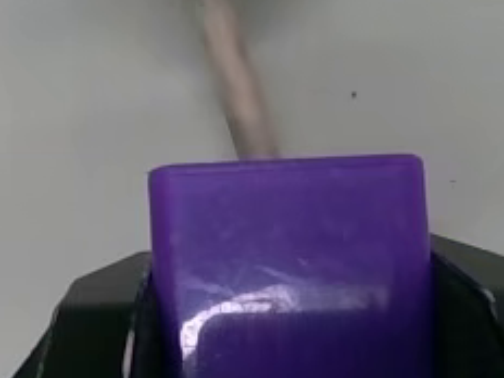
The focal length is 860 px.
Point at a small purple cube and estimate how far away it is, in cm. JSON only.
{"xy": [290, 296], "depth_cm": 8.3}
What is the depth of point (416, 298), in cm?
8.3
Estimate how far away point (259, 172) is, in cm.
8.6
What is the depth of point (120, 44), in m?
0.12
